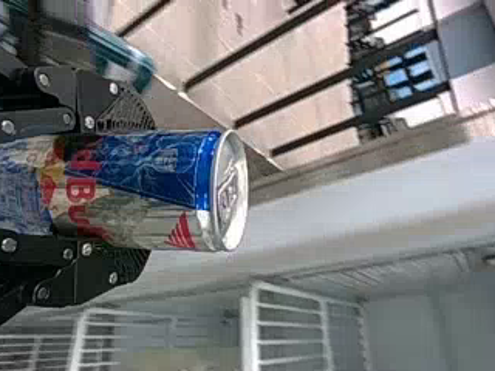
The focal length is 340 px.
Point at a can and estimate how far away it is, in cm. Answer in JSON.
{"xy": [146, 190], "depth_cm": 12.4}
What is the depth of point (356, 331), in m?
0.538
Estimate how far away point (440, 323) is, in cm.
51.4
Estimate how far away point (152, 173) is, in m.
0.124
